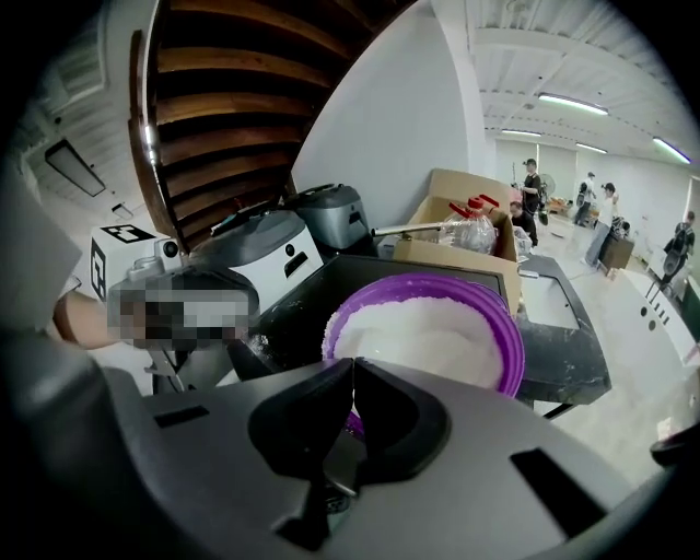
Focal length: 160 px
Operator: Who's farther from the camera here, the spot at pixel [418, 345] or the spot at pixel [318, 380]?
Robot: the spot at pixel [418, 345]
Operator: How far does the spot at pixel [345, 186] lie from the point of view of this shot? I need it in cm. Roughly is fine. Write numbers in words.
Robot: one hundred nine centimetres
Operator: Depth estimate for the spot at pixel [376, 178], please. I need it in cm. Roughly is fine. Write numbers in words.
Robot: one hundred twenty-seven centimetres
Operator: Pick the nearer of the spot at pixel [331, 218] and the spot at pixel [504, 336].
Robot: the spot at pixel [504, 336]
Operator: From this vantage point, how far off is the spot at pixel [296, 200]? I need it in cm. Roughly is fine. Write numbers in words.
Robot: one hundred eight centimetres
